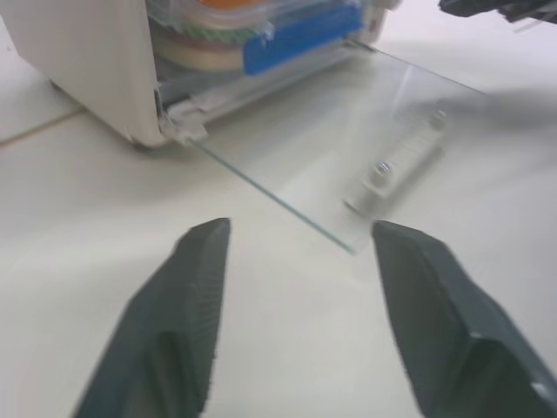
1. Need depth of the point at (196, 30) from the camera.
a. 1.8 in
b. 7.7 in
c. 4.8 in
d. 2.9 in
b. 7.7 in
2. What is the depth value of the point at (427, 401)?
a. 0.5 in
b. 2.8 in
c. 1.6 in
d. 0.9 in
b. 2.8 in
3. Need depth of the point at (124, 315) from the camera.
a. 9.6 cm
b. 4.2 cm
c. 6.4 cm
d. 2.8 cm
c. 6.4 cm
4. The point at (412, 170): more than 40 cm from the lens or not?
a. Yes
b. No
b. No
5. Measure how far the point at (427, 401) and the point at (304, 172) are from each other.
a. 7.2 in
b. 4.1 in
a. 7.2 in
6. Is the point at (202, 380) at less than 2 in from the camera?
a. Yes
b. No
b. No
